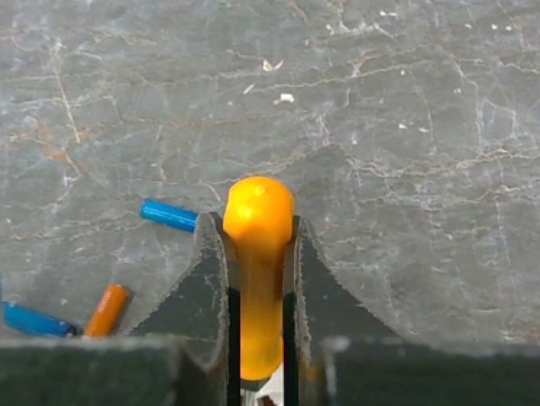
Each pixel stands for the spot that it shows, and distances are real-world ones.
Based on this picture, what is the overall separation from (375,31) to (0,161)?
0.230m

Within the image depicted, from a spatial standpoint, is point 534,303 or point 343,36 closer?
point 534,303

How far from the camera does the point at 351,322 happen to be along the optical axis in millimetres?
90

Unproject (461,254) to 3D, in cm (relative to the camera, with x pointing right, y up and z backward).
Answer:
(8.5, -2.3, -25.4)

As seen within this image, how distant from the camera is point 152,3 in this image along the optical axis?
356 millimetres

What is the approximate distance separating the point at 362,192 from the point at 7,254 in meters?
0.190

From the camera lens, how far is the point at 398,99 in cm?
29.1

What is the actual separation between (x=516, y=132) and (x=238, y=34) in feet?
0.539

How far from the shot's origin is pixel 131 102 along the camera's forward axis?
1.075 ft

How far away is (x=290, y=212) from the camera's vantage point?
0.421 ft

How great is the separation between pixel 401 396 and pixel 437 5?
1.020ft

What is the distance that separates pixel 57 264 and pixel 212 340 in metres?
0.236

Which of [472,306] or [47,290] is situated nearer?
[472,306]

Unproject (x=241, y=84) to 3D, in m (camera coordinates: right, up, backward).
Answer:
(-0.016, 0.067, -0.316)

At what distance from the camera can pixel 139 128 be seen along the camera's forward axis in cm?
31.9

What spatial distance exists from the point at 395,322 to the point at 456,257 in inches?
1.58

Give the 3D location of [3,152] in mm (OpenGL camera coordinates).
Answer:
(-158, 30, -333)

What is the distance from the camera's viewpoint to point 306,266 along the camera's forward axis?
119 millimetres

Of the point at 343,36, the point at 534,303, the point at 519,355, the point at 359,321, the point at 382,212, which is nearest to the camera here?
the point at 519,355

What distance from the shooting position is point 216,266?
4.61 inches

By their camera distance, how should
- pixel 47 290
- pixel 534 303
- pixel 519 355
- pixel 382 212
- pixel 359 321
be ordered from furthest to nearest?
pixel 47 290
pixel 382 212
pixel 534 303
pixel 359 321
pixel 519 355

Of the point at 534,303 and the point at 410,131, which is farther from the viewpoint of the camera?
the point at 410,131

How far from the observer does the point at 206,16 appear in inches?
13.45
